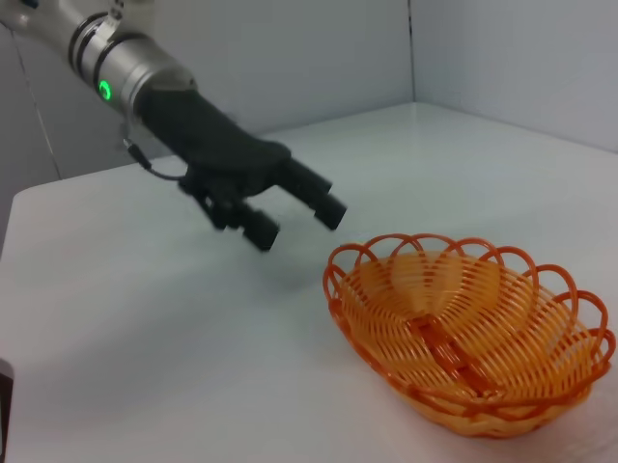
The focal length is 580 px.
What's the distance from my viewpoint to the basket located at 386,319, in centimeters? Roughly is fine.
36 cm
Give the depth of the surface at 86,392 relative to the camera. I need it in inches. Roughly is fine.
14 in
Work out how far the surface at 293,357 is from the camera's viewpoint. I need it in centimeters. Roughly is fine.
35 cm
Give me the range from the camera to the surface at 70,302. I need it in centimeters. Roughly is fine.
46 cm
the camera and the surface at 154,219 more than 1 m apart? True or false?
false
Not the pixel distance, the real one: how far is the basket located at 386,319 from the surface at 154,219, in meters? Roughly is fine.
0.33 m
